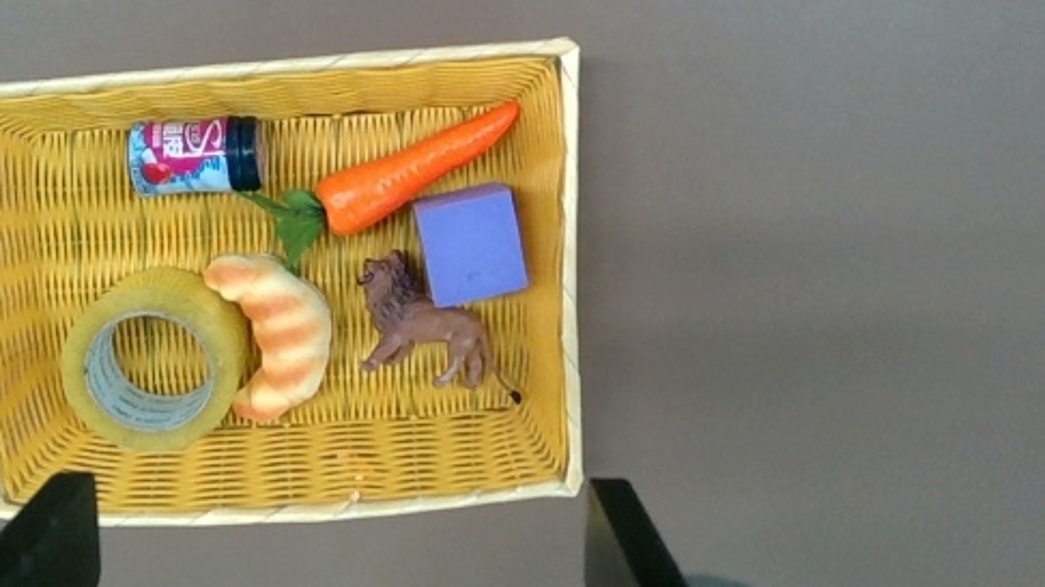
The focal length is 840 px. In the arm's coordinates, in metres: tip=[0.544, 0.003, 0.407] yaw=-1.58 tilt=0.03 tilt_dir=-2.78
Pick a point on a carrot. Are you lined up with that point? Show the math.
Carrot: at (364, 192)
Where the gripper would land: (375, 204)
Error right in the picture ≈ -0.007 m
Error up in the picture ≈ 0.007 m
Picture right, in the arm's axes = (cos(yaw), sin(yaw)) = (cos(-1.58), sin(-1.58)) = (-0.009, -1.000)
Picture up, in the arm's axes = (-sin(yaw), cos(yaw)) = (1.000, -0.009)
Move = error right * picture right + error up * picture up = -0.007 * (-0.009, -1.000) + 0.007 * (1.000, -0.009) = (0.007, 0.007) m
New position = tip + move = (0.544, 0.003) + (0.007, 0.007) = (0.551, 0.010) m
Distance to move = sqrt(0.007^2 + 0.007^2) = 0.010 m
Lined up (within 0.02 m)? 0.010 < 0.02, so yes
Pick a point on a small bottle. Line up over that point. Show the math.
Small bottle: at (211, 153)
Where the gripper would land: (375, 204)
Error right in the picture ≈ -0.099 m
Error up in the picture ≈ 0.034 m
Picture right, in the arm's axes = (cos(yaw), sin(yaw)) = (cos(-1.58), sin(-1.58)) = (-0.009, -1.000)
Picture up, in the arm's axes = (-sin(yaw), cos(yaw)) = (1.000, -0.009)
Move = error right * picture right + error up * picture up = -0.099 * (-0.009, -1.000) + 0.034 * (1.000, -0.009) = (0.035, 0.099) m
New position = tip + move = (0.544, 0.003) + (0.035, 0.099) = (0.579, 0.102) m
Distance to move = sqrt(0.035^2 + 0.099^2) = 0.105 m
Lined up before the move (within 0.02 m)? 0.105 >= 0.02, so no
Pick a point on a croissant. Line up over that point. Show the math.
Croissant: at (287, 310)
Where the gripper would land: (375, 204)
Error right in the picture ≈ -0.058 m
Error up in the picture ≈ -0.069 m
Picture right, in the arm's axes = (cos(yaw), sin(yaw)) = (cos(-1.58), sin(-1.58)) = (-0.009, -1.000)
Picture up, in the arm's axes = (-sin(yaw), cos(yaw)) = (1.000, -0.009)
Move = error right * picture right + error up * picture up = -0.058 * (-0.009, -1.000) + (-0.069) * (1.000, -0.009) = (-0.068, 0.059) m
New position = tip + move = (0.544, 0.003) + (-0.068, 0.059) = (0.476, 0.062) m
Distance to move = sqrt((-0.068)^2 + 0.059^2) = 0.090 m
Lined up before the move (within 0.02 m)? 0.090 >= 0.02, so no
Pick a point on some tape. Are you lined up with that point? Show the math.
Tape: at (145, 422)
Where the gripper would land: (375, 204)
Error right in the picture ≈ -0.153 m
Error up in the picture ≈ -0.142 m
Picture right, in the arm's axes = (cos(yaw), sin(yaw)) = (cos(-1.58), sin(-1.58)) = (-0.009, -1.000)
Picture up, in the arm's axes = (-sin(yaw), cos(yaw)) = (1.000, -0.009)
Move = error right * picture right + error up * picture up = -0.153 * (-0.009, -1.000) + (-0.142) * (1.000, -0.009) = (-0.141, 0.154) m
New position = tip + move = (0.544, 0.003) + (-0.141, 0.154) = (0.403, 0.157) m
Distance to move = sqrt((-0.141)^2 + 0.154^2) = 0.209 m
Lined up (within 0.02 m)? 0.209 >= 0.02, so no
